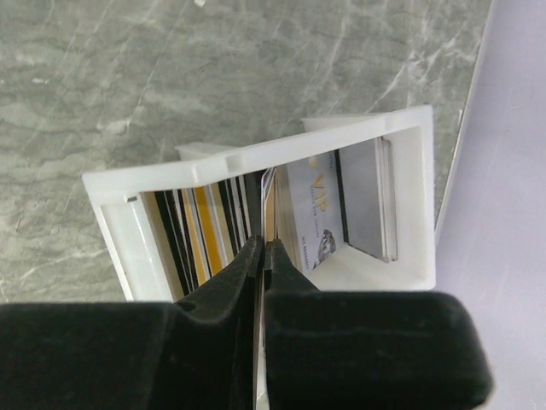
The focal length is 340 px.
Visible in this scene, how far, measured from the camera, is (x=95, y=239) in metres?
0.189

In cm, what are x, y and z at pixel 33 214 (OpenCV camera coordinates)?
(-12.8, 0.6, 17.2)

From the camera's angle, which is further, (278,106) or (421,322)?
(278,106)

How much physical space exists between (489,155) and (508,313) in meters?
0.163

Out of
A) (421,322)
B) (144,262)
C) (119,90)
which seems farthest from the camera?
(119,90)

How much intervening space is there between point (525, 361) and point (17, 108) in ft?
1.428

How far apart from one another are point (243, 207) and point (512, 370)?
1.051 ft

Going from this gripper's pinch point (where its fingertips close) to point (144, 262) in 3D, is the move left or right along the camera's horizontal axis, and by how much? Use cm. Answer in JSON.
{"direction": "left", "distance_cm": 6.2}

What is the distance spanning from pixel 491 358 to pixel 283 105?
0.327 meters

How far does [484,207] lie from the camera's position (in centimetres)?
35.7

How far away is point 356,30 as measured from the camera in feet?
0.813

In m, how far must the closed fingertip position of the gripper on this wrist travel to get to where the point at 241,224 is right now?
0.048

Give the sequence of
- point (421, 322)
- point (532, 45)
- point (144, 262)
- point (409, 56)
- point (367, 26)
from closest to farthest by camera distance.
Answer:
point (421, 322)
point (144, 262)
point (367, 26)
point (409, 56)
point (532, 45)

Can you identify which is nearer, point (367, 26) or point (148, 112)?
point (148, 112)

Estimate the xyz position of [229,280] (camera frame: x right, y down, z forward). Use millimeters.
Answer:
(-14, 22, 94)

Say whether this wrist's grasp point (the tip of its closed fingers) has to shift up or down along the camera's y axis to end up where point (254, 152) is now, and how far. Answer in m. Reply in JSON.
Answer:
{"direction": "up", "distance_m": 0.038}

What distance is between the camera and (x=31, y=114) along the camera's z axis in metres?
0.164

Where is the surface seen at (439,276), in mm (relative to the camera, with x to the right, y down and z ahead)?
(188, 86, 391)

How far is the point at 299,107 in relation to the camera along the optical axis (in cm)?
23.7

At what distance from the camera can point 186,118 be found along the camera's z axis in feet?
0.658

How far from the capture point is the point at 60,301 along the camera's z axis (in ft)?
0.612

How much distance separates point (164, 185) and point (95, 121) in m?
0.081

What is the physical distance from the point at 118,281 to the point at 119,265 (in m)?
0.047

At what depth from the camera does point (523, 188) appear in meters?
0.327

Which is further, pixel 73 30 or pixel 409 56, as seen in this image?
pixel 409 56

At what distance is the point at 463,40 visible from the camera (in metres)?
0.308

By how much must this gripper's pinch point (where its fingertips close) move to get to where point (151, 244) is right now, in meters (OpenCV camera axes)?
(-0.057, 0.003, 0.008)
